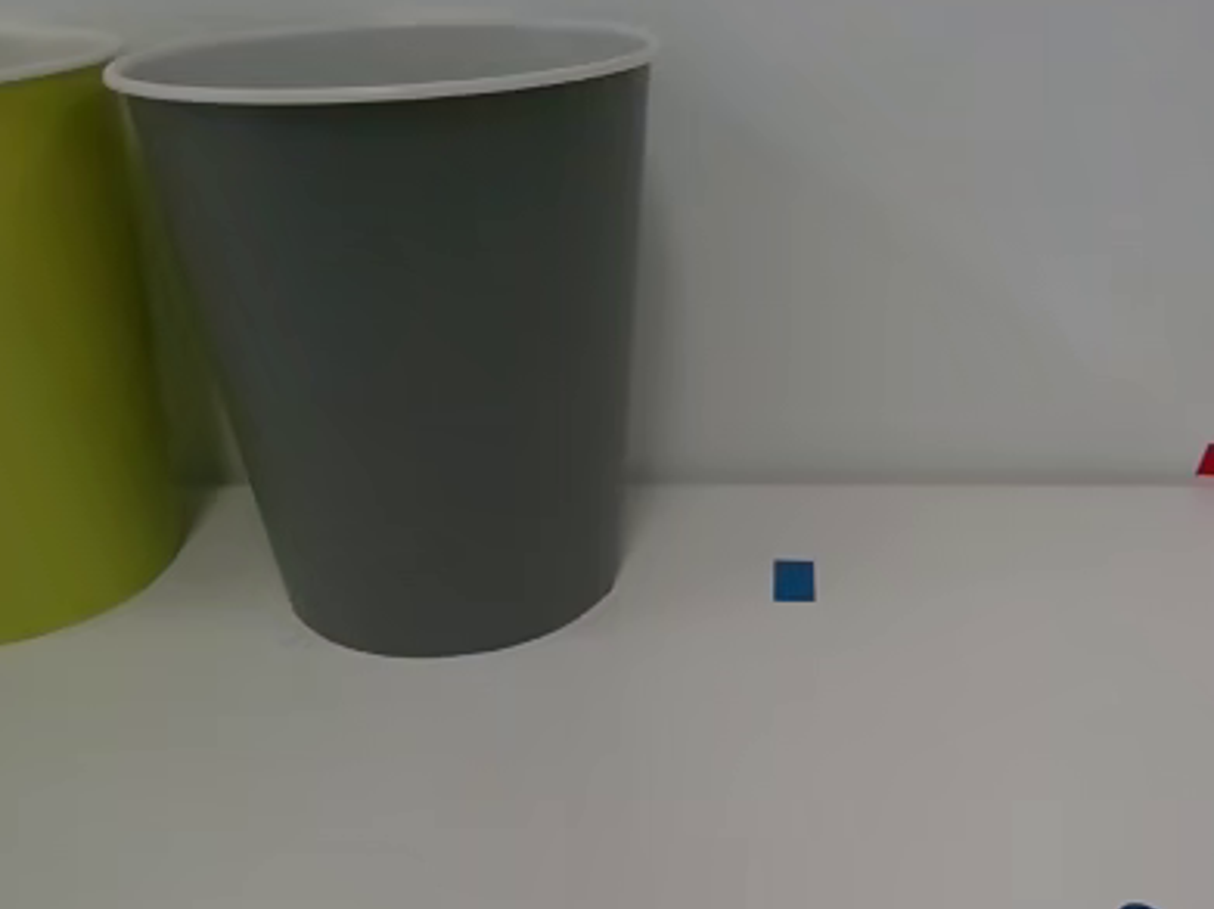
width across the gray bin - 0.17 m.
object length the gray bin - 0.28 m.
